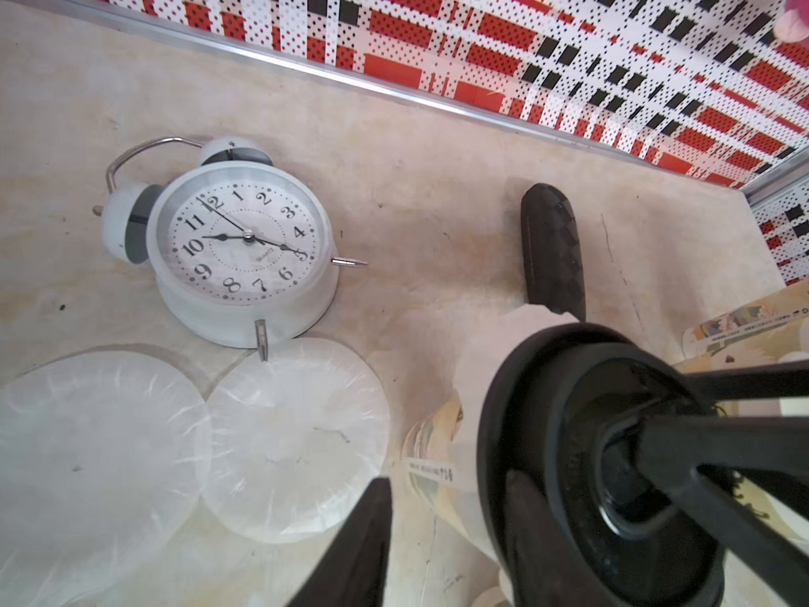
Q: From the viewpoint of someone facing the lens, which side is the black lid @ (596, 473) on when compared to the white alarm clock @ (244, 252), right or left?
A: left
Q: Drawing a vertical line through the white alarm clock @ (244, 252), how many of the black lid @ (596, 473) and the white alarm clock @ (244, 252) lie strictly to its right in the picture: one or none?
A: one
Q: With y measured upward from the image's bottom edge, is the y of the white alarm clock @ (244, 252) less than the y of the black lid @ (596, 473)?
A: no
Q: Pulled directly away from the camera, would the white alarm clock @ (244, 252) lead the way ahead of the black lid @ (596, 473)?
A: yes
